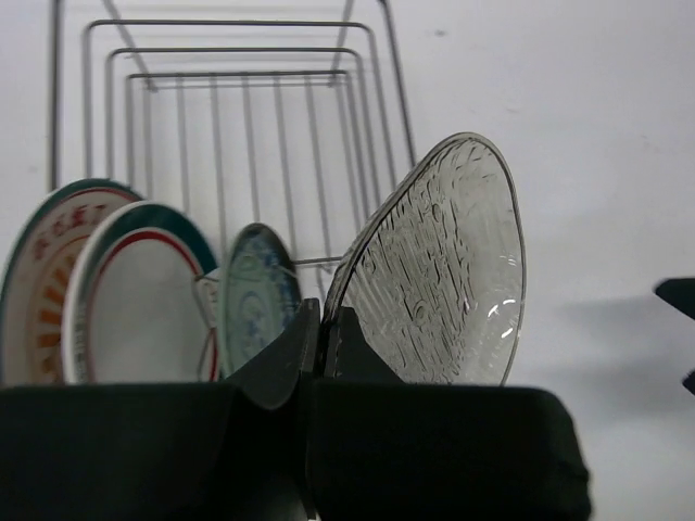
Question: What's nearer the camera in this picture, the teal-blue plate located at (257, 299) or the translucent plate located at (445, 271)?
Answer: the translucent plate

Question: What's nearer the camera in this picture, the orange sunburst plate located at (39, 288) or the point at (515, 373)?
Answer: the orange sunburst plate located at (39, 288)

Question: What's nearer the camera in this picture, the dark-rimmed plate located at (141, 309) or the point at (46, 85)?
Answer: the dark-rimmed plate located at (141, 309)

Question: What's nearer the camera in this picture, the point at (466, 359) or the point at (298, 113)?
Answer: the point at (466, 359)

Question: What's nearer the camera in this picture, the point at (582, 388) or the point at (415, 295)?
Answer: the point at (415, 295)

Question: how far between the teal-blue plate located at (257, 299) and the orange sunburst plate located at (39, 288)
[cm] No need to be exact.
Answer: 14 cm

